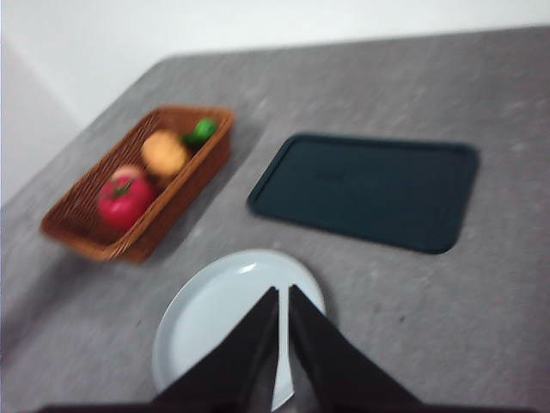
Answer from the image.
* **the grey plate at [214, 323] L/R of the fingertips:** Left
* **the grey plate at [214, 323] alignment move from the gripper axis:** Left by 7 centimeters, then down by 20 centimeters
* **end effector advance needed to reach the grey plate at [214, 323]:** 24 centimeters
